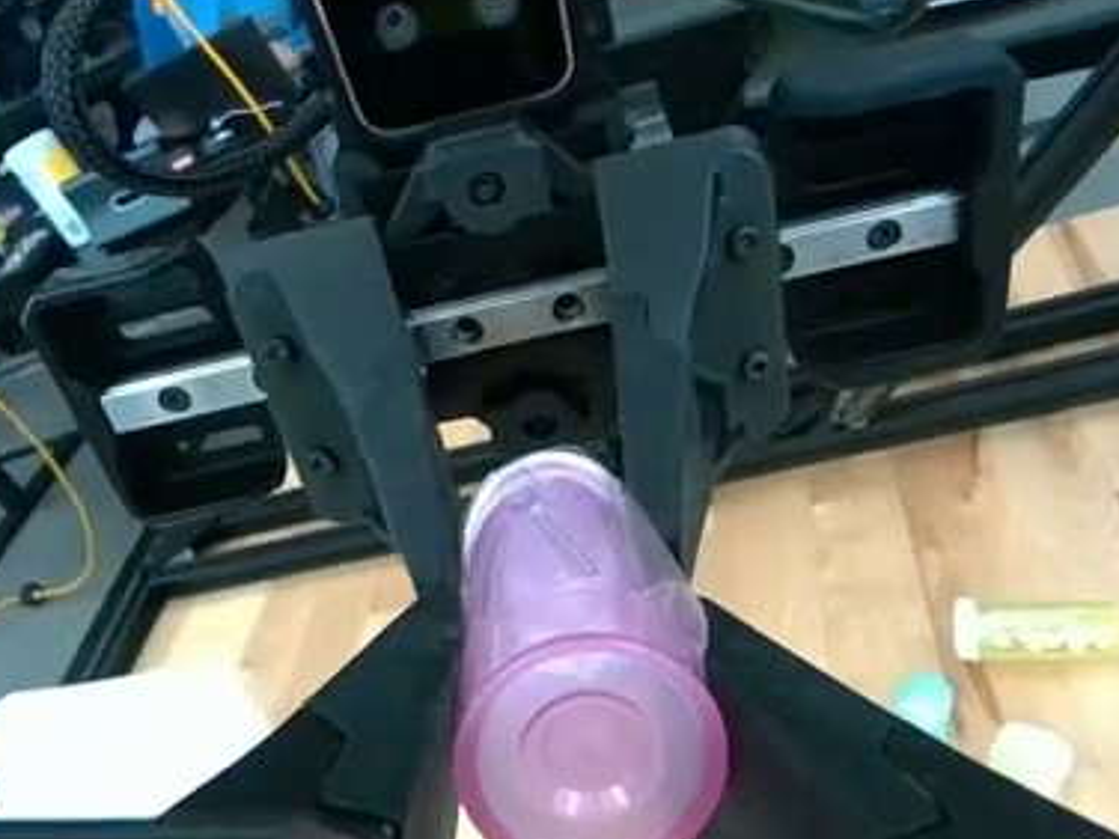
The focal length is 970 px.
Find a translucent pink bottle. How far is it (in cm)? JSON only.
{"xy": [590, 739], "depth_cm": 8.2}
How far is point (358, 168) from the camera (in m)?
0.185
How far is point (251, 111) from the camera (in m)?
2.144
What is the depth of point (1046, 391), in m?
0.514
